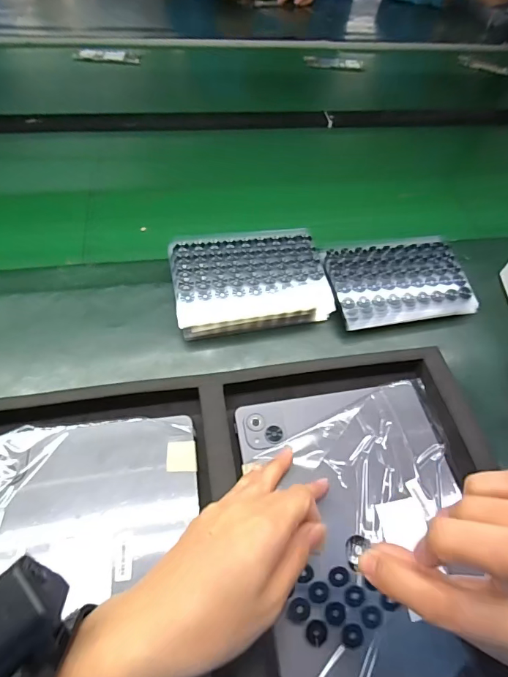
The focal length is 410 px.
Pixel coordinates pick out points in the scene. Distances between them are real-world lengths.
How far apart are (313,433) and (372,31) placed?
1388mm

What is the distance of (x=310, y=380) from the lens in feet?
1.259

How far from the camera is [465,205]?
132.6 centimetres

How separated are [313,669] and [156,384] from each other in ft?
0.759

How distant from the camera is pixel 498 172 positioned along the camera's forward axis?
4.011 feet

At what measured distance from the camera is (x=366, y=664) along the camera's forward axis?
26.2cm

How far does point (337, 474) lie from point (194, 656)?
16.9 centimetres

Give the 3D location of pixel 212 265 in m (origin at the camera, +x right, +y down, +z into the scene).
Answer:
(-0.042, -0.074, 0.413)

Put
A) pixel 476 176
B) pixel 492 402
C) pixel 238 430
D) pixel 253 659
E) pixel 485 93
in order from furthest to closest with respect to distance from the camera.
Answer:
1. pixel 476 176
2. pixel 485 93
3. pixel 492 402
4. pixel 238 430
5. pixel 253 659

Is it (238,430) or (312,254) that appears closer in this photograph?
(238,430)

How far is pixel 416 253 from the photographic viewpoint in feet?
1.504

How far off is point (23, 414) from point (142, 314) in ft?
0.483

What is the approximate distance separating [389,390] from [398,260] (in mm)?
159

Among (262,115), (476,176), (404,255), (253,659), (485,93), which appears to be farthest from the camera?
(476,176)

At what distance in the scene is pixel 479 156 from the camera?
123.6 cm

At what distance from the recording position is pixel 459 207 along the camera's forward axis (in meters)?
1.338

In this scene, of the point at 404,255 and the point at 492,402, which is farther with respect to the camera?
the point at 404,255

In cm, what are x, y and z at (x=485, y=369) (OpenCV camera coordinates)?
(23.7, 3.2, 42.1)

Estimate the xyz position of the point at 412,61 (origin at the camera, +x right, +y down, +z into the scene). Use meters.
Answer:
(0.462, -0.811, 1.198)

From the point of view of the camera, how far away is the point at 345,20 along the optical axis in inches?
47.18

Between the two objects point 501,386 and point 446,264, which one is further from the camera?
point 446,264

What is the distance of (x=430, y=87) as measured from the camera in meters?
1.224

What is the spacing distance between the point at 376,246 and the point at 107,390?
32.4 centimetres
